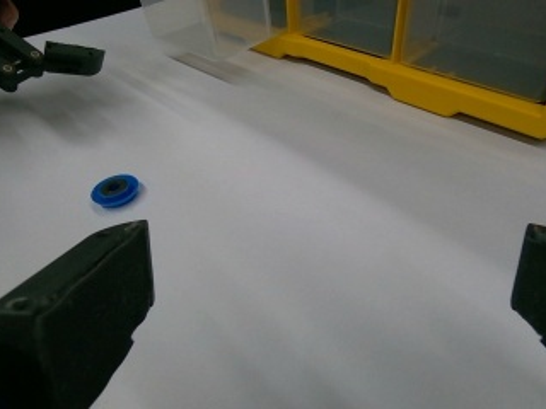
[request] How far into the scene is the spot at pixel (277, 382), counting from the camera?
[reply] 15.1 cm
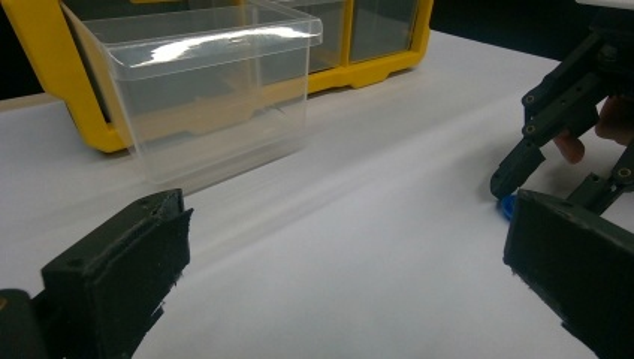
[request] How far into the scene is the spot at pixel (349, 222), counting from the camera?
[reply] 20.7 cm
